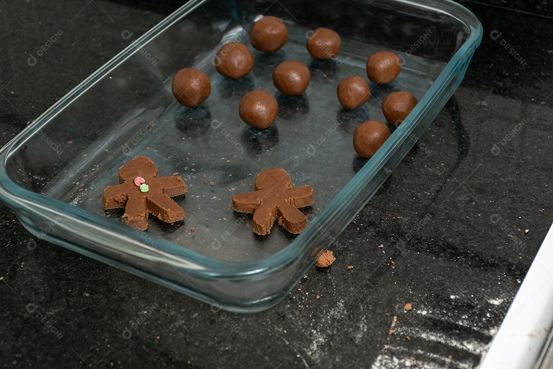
Tell me if the round cookie dough ball at pixel [234, 60] is farther away than the surface at [483, 275]. Yep.
in the picture how much farther away the chocolate dough ball at pixel [258, 109] is than the surface at [529, 315] 11.2 centimeters.
Compute the depth of the chocolate gingerbread cookie at pixel [145, 194] in camera coordinates. 69.8 centimeters.
